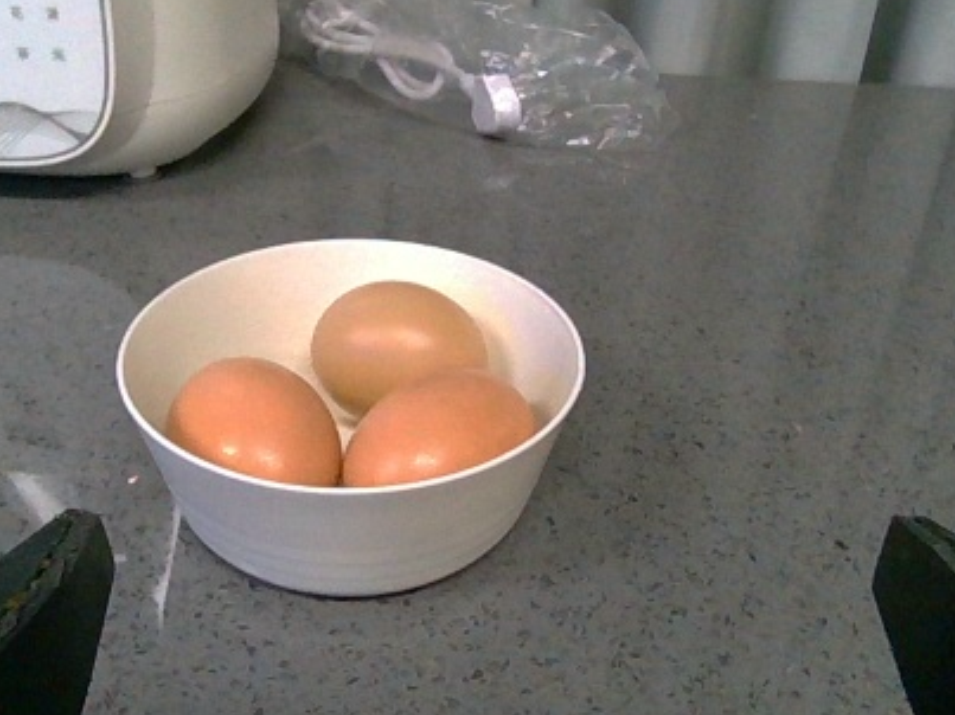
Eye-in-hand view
Would the gripper still be short of the white bowl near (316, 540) after advancing 140 mm in the direction it points? Return a boolean.
false

how to center the jaws on the white bowl? left or right, up or down, how much
Measure in mm. Just the number. Count right and down as positive.
[-27, 75]

How far off is the egg near (242, 413) from the hand's fingertips? Measure in mm. Just the number.
136

